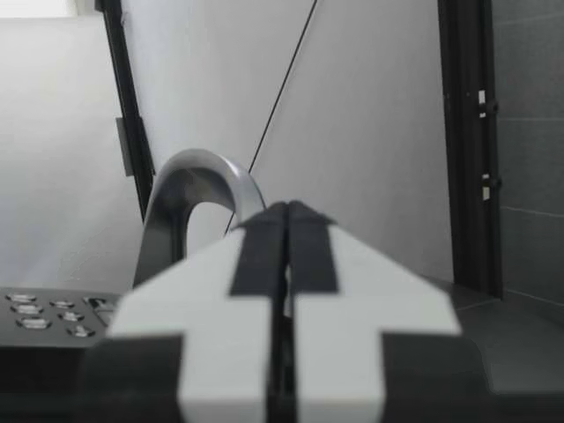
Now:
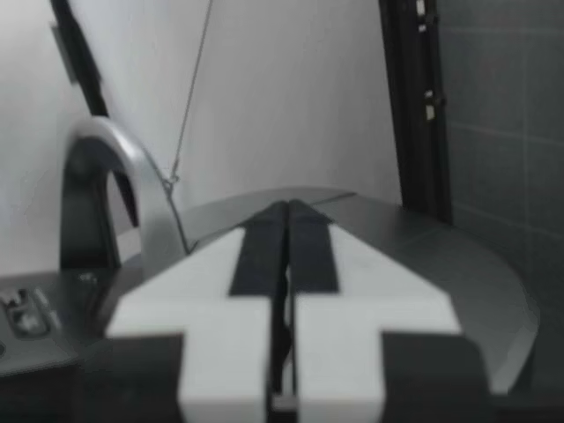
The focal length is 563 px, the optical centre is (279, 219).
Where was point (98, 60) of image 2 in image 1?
[156, 153]
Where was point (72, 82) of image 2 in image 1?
[128, 173]
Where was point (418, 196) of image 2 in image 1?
[470, 273]
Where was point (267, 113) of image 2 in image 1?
[318, 201]
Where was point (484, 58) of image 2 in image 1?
[539, 145]
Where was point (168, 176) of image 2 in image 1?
hidden
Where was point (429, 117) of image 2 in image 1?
[485, 198]
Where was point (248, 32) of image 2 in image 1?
[309, 125]
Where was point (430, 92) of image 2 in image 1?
[487, 175]
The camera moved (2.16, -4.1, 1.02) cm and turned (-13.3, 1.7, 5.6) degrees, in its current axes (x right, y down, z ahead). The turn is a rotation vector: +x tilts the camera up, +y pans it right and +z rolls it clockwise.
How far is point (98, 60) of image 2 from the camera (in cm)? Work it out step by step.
Same point in image 1: (156, 153)
Lens distortion: small
Without the rotation = (156, 153) rotated by (13.3, -1.7, -5.6) degrees = (118, 28)
Disparity in y = 28 - 60 = -32 px
Pixels from centre = 28 - 219 = -191 px
Depth = (focal length * move down - pixels from centre * move ahead) / disparity = (563 * (-4.1) - (-191) * 1.02) / (-32) = (-2308.3 - (-194.82)) / (-32) = -2113.48 / (-32) = 66.0 cm
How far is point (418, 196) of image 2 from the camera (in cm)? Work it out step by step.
Same point in image 1: (470, 273)
Lens distortion: small
Without the rotation = (470, 273) rotated by (13.3, -1.7, -5.6) degrees = (451, 124)
Disparity in y = 124 - 196 = -72 px
Pixels from centre = 124 - 219 = -95 px
Depth = (focal length * move down - pixels from centre * move ahead) / disparity = (563 * (-4.1) - (-95) * 1.02) / (-72) = (-2308.3 - (-96.9)) / (-72) = -2211.4 / (-72) = 30.7 cm
